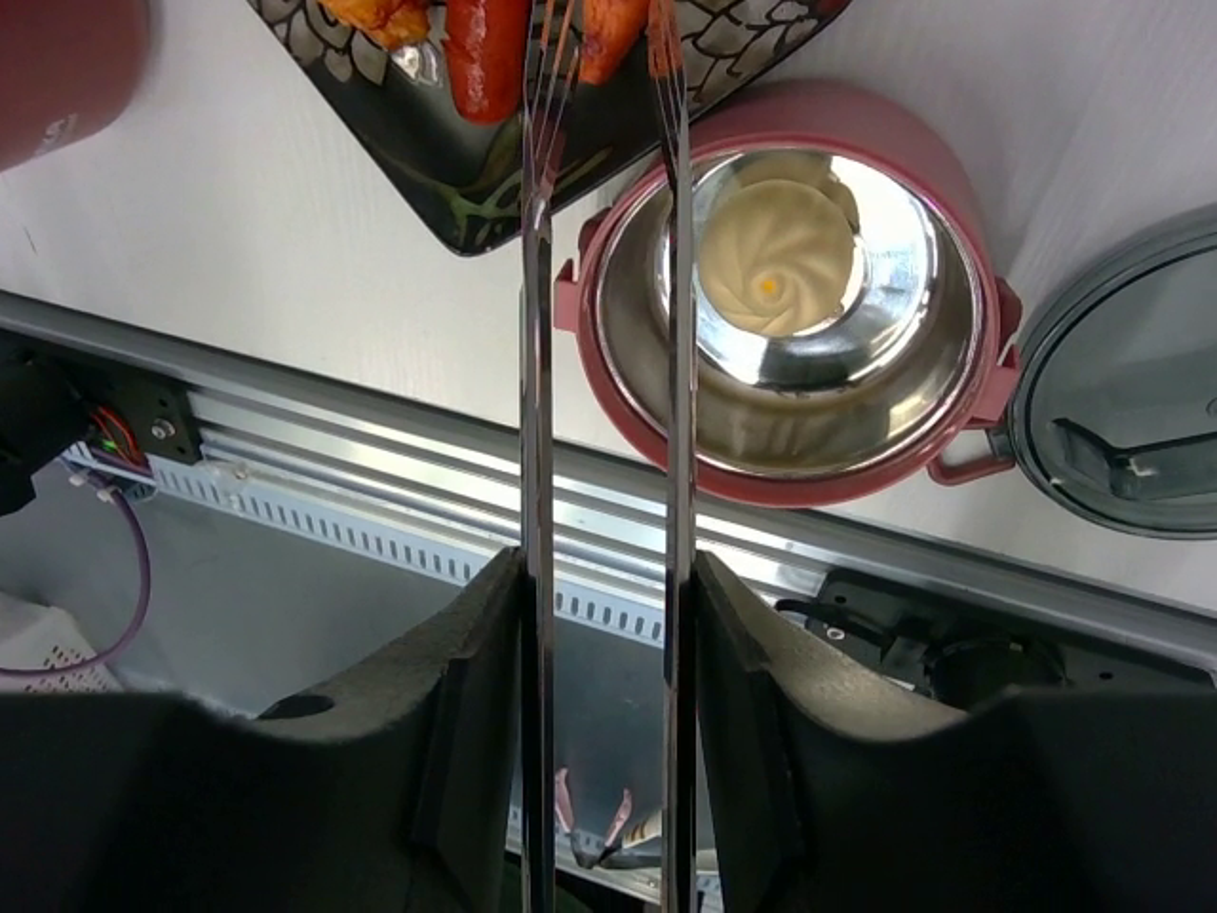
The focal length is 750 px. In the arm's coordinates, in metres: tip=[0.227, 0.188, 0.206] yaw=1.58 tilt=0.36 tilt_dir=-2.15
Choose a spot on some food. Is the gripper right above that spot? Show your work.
Food: at (774, 255)
Where the gripper would land: (744, 254)
Gap right in the image ≈ 0.011 m
Gap up in the image ≈ 0.001 m
Image right, in the arm's axes = (cos(yaw), sin(yaw)) = (cos(1.58), sin(1.58)) = (-0.009, 1.000)
Image up, in the arm's axes = (-sin(yaw), cos(yaw)) = (-1.000, -0.009)
Move = gap right × image right + gap up × image up = 0.011 × (-0.009, 1.000) + 0.001 × (-1.000, -0.009) = (-0.001, 0.011) m
Goal = tip + move = (0.227, 0.188) + (-0.001, 0.011) = (0.226, 0.199) m
Distance to move = √((-0.001)² + 0.011²) = 0.011 m
Lined up (within 0.02 m)? 0.011 < 0.02, so yes
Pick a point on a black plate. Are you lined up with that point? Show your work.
Black plate: at (453, 170)
Where the gripper would land: (744, 254)
Gap right in the image ≈ -0.125 m
Gap up in the image ≈ 0.014 m
Image right, in the arm's axes = (cos(yaw), sin(yaw)) = (cos(1.58), sin(1.58)) = (-0.009, 1.000)
Image up, in the arm's axes = (-sin(yaw), cos(yaw)) = (-1.000, -0.009)
Move = gap right × image right + gap up × image up = -0.125 × (-0.009, 1.000) + 0.014 × (-1.000, -0.009) = (-0.013, -0.125) m
Goal = tip + move = (0.227, 0.188) + (-0.013, -0.125) = (0.214, 0.063) m
Distance to move = √((-0.013)² + (-0.125)²) = 0.126 m
Lined up (within 0.02 m)? 0.126 ≥ 0.02, so no
